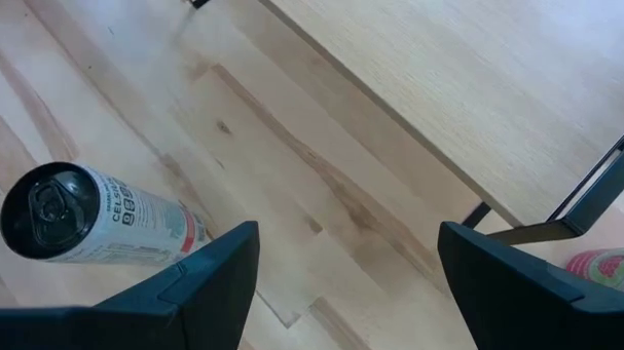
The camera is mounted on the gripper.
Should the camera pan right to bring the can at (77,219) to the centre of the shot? no
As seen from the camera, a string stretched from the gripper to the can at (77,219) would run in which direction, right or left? left
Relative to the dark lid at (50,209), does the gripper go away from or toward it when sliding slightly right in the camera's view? away from
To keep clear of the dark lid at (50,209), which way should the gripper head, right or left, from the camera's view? right
